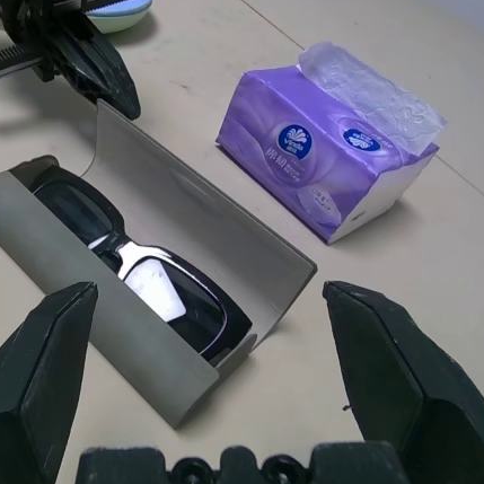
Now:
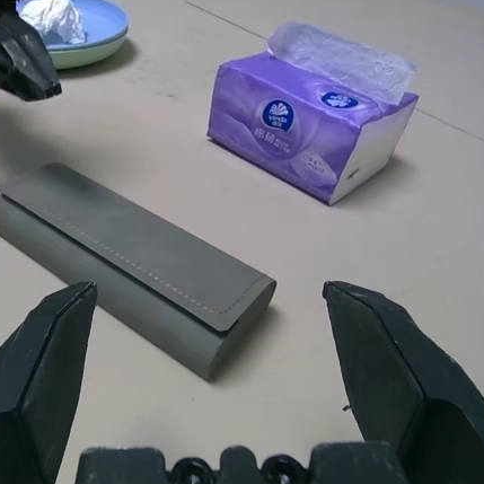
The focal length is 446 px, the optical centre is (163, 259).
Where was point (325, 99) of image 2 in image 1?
[347, 136]
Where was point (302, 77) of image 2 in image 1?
[328, 105]
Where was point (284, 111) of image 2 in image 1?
[302, 138]
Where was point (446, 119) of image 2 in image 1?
[454, 166]
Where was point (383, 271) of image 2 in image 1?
hidden
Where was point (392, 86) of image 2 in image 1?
[417, 135]
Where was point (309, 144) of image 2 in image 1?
[321, 179]
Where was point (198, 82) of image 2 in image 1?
[215, 77]
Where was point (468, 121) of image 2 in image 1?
[475, 172]
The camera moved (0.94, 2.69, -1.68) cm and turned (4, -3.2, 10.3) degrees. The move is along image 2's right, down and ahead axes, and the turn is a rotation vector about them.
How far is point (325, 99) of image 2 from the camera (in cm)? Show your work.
In image 1: (347, 136)
Lens distortion: small
Corrected for the turn = (347, 136) rotated by (-4, 3.2, -10.3) degrees = (350, 133)
Disparity in y = 133 − 99 = 34 px
Pixels from centre = 133 − 259 = -126 px
Depth = (focal length × move down − pixels from centre × move ahead) ÷ disparity = (446 × 2.69 − (-126) × (-1.68)) ÷ 34 = (1199.74 − 211.68) ÷ 34 = 988.06 ÷ 34 = 29.1 cm
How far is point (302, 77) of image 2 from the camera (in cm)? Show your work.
In image 1: (328, 105)
Lens distortion: small
Corrected for the turn = (328, 105) rotated by (-4, 3.2, -10.3) degrees = (325, 107)
Disparity in y = 107 − 77 = 30 px
Pixels from centre = 107 − 259 = -152 px
Depth = (focal length × move down − pixels from centre × move ahead) ÷ disparity = (446 × 2.69 − (-152) × (-1.68)) ÷ 30 = (1199.74 − 255.36) ÷ 30 = 944.38 ÷ 30 = 31.5 cm
